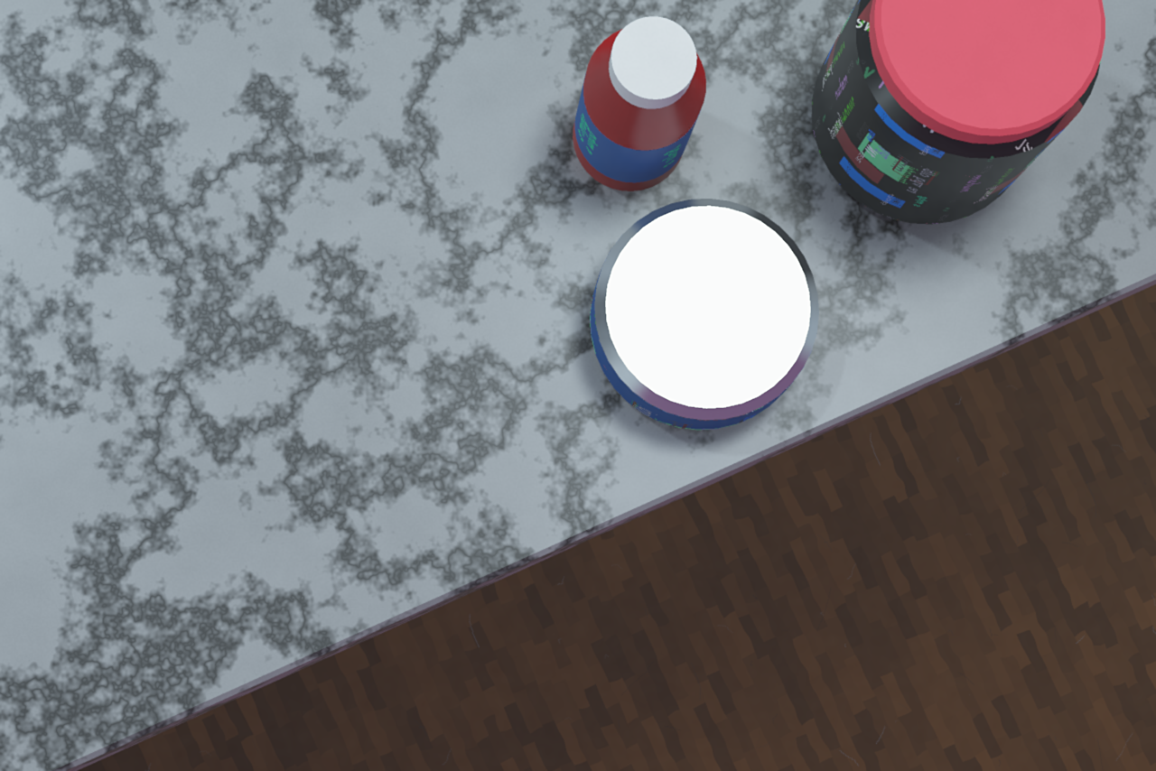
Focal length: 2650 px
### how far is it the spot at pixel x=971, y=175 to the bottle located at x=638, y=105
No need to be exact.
5 inches

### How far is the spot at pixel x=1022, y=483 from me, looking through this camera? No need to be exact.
71 inches

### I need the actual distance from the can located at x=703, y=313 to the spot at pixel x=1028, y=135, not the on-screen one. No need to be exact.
6 inches

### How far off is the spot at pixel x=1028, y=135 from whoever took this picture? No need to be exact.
36 inches

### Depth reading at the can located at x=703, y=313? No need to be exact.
39 inches

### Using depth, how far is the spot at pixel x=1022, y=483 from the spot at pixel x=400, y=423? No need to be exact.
35 inches

